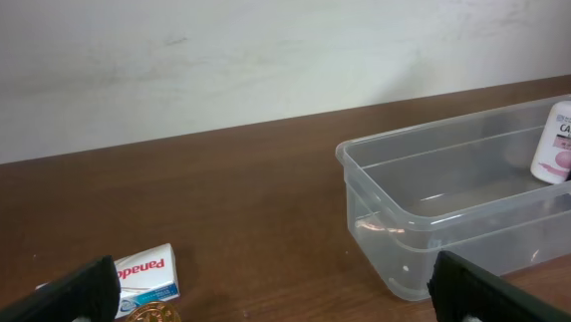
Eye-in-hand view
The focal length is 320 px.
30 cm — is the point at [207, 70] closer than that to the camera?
Nope.
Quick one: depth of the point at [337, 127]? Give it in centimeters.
The depth is 59.1 cm.
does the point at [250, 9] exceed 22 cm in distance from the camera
Yep.
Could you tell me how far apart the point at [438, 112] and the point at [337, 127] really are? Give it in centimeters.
It's about 20.0 cm.
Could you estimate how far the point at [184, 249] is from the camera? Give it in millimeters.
Estimated at 348 mm.
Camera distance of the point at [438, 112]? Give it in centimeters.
Maybe 61.5 cm.
